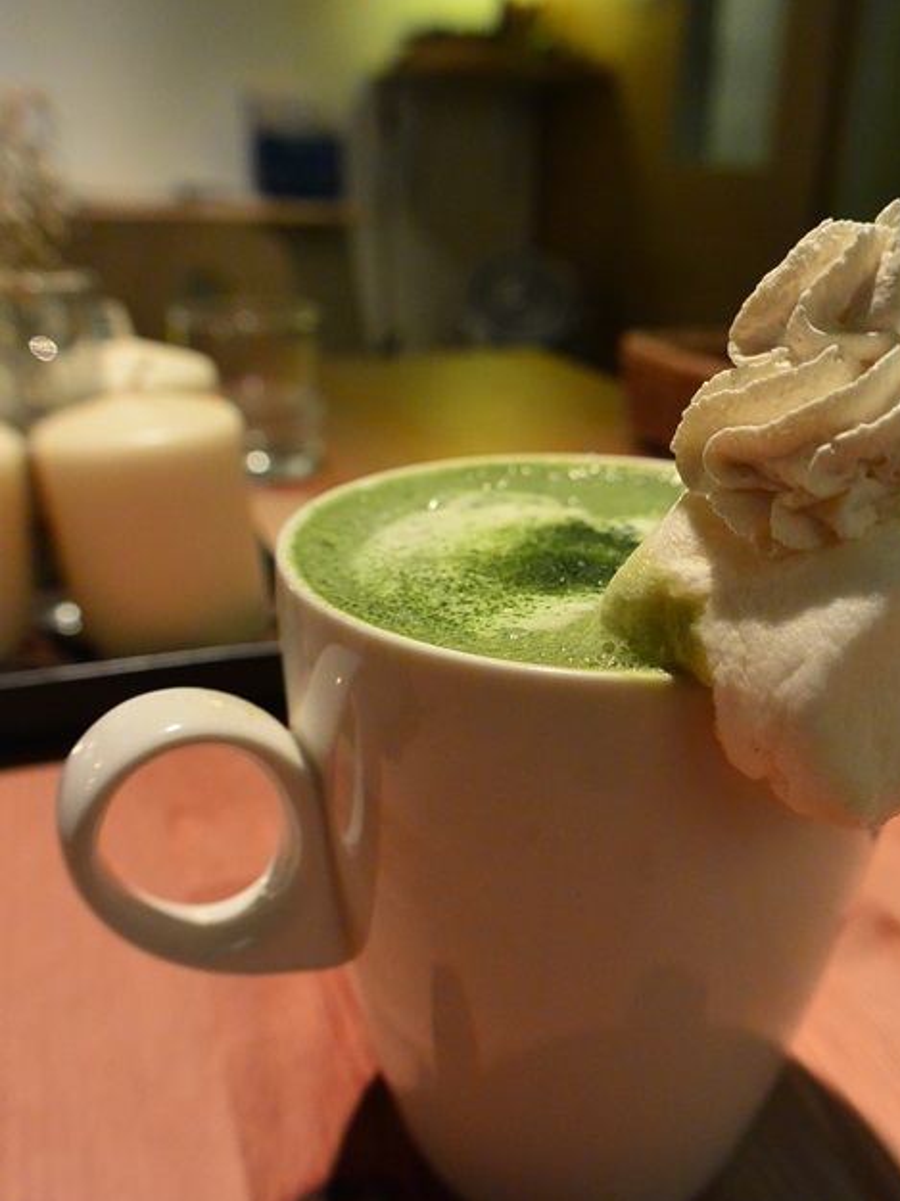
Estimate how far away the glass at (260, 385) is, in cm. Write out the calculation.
Endpoints: (258, 299), (258, 481)
Real span ≈ 9.5 cm
Span in pixels = 481 - 299 = 182 px
Focal length ≈ 1150 px
Distance from the camera = focal length · real span / span in pixels = 1150 · 9.5 / 182 = 60.0 cm
